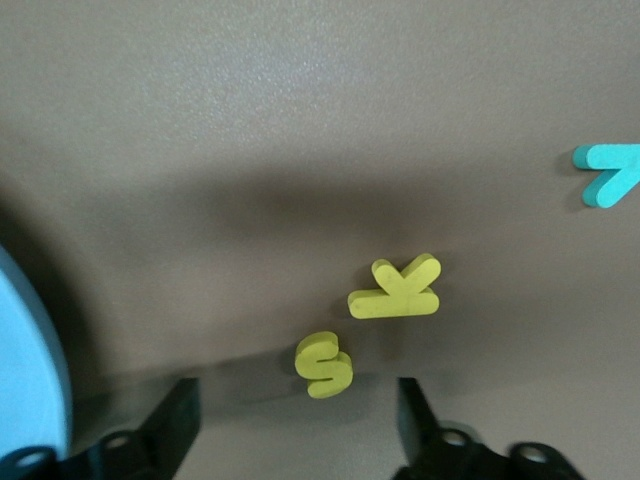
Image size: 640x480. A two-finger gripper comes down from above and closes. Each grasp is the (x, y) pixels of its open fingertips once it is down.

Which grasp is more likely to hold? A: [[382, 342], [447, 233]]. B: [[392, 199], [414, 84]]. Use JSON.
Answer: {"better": "A", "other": "misses"}

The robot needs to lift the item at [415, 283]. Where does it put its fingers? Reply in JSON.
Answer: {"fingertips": [[382, 360], [403, 198]]}

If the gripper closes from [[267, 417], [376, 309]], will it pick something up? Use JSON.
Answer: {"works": false, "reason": "blocked"}

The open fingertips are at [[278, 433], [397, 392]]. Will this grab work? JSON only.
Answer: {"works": false, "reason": "misses"}

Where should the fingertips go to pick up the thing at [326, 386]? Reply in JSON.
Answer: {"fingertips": [[252, 334], [389, 390]]}

